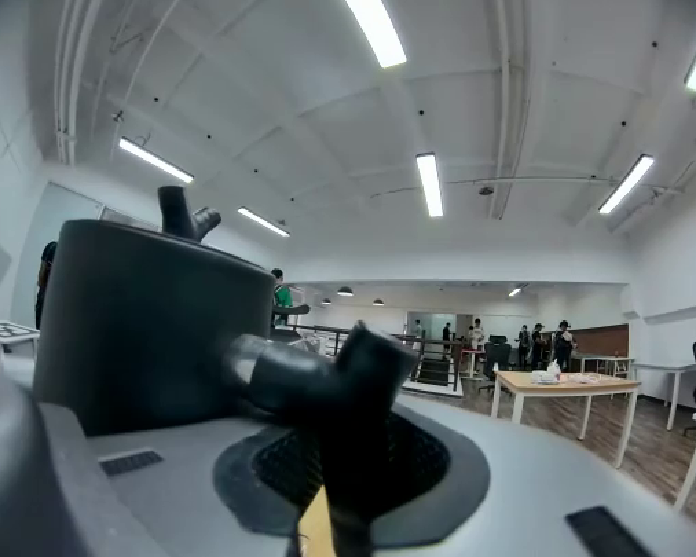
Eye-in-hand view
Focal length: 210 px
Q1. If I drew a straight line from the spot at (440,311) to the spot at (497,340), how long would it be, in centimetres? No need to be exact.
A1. Approximately 189cm

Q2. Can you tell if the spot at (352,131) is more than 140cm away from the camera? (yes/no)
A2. Yes

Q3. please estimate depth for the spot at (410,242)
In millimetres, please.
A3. Approximately 4349mm

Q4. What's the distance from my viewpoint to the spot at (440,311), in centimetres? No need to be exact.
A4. Approximately 512cm

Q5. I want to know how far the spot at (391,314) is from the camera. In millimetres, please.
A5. Approximately 5259mm

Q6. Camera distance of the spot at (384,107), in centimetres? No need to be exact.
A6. Approximately 235cm

